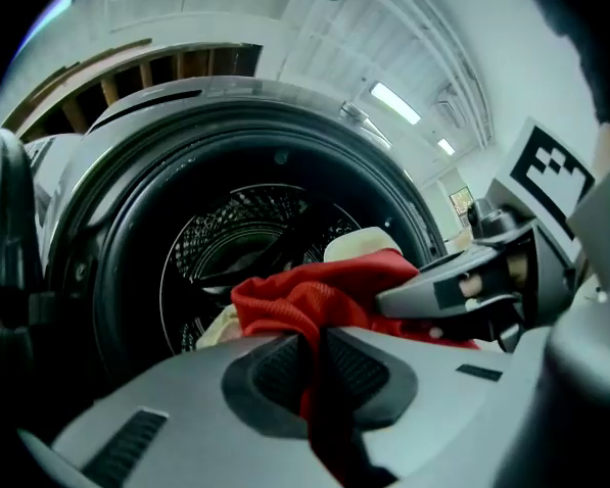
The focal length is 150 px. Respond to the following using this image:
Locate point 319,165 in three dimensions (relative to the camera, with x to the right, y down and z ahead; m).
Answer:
(0.019, -0.110, 0.203)

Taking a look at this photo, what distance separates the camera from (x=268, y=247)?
1.850 ft

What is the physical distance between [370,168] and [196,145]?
22.7 centimetres

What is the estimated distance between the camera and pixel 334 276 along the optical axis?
0.369 ft

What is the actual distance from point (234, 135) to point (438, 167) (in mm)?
5526

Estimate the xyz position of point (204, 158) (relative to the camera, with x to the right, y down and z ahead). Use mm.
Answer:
(-98, -83, 125)

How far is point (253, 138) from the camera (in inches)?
5.85

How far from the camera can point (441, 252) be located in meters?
0.220

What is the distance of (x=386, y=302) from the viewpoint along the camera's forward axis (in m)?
0.100

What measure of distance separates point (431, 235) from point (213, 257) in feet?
2.005

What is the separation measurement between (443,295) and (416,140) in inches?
160.74

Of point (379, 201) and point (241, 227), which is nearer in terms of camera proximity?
point (379, 201)

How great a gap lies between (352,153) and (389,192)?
83 millimetres

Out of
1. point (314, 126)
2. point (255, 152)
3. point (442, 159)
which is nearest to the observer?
point (255, 152)

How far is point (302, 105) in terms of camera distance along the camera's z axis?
18.9 cm

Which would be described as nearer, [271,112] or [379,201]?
[271,112]

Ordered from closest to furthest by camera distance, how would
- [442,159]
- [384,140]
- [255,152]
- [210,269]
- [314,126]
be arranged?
[255,152] → [314,126] → [384,140] → [210,269] → [442,159]

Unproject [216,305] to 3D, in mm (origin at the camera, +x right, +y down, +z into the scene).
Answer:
(-293, 201, 447)

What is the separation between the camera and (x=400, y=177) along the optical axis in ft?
0.756

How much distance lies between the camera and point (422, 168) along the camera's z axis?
135.39 inches

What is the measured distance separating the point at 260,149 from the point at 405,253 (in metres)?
0.251

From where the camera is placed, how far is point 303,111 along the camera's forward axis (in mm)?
184
